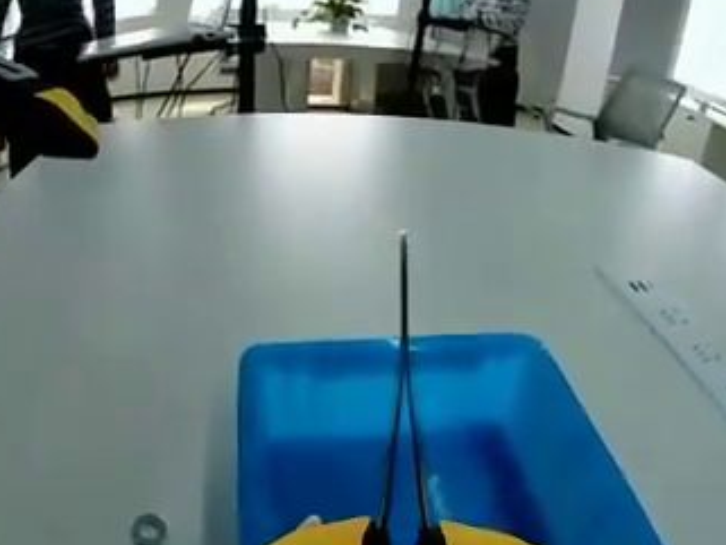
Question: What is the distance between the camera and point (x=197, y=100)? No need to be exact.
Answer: 378 centimeters

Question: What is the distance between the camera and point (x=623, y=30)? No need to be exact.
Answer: 313 centimeters

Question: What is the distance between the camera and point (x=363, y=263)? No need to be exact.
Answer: 33 centimeters

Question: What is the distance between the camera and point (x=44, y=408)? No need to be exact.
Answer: 19 centimeters

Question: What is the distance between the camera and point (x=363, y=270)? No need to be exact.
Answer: 33 centimeters

